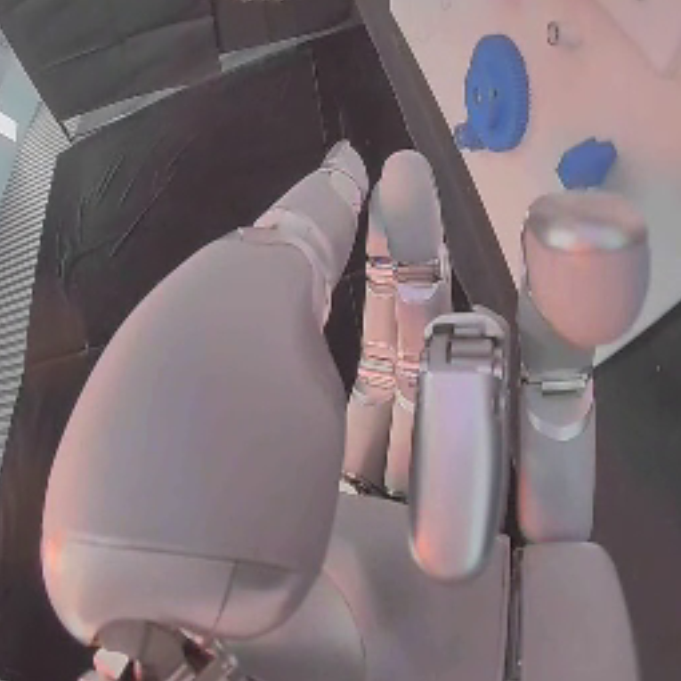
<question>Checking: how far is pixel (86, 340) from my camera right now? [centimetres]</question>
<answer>95 cm.</answer>
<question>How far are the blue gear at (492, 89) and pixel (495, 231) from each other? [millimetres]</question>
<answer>96 mm.</answer>
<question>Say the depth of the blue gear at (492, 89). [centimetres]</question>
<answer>18 cm.</answer>
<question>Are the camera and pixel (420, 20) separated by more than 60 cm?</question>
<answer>Nope.</answer>
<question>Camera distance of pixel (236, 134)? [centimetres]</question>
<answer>108 cm.</answer>
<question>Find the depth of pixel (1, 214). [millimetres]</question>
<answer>1264 mm.</answer>
